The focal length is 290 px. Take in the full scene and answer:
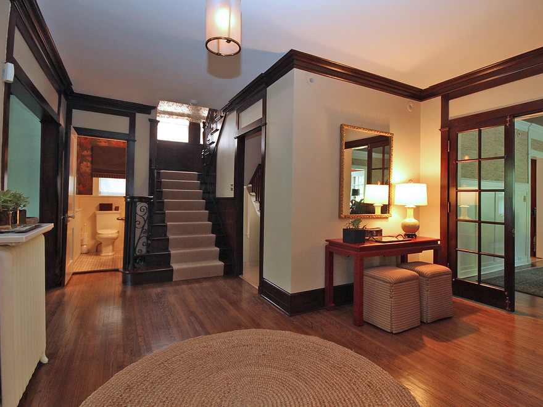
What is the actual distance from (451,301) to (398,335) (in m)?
0.81

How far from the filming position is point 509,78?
3.11 meters

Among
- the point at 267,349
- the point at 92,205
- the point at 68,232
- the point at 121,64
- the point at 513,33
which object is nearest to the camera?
the point at 267,349

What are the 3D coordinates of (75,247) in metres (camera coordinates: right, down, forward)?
(-3.24, 0.73, 4.92)

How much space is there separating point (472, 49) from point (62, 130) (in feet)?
16.5

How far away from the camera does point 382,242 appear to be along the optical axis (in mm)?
2966

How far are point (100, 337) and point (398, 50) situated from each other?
3850 millimetres

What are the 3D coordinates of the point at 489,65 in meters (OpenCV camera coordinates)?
(2.45, -1.56, 3.19)

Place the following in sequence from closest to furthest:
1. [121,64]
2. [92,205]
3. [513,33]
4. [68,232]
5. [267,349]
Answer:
[267,349], [513,33], [121,64], [68,232], [92,205]

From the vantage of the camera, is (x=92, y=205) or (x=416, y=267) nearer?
(x=416, y=267)

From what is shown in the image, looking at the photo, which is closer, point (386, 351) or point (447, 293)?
point (386, 351)

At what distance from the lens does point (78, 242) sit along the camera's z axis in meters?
5.26

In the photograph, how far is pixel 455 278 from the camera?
358 cm

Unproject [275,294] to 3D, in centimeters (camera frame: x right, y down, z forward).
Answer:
(5, 103, 328)

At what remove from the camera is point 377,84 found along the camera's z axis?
3.55 metres

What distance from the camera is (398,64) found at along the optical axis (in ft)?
10.6

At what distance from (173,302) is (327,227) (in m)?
1.94

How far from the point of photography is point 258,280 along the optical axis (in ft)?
13.8

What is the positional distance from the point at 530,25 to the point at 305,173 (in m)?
2.36

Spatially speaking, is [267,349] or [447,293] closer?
[267,349]

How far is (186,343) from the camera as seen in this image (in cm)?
227

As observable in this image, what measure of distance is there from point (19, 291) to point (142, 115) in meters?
4.02

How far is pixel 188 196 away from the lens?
218 inches
